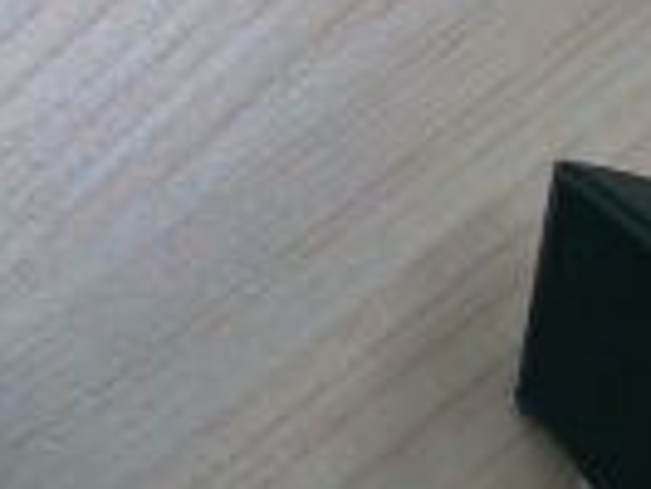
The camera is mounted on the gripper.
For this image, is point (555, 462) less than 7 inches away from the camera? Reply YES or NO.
YES
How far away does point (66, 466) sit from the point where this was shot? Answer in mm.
97 millimetres
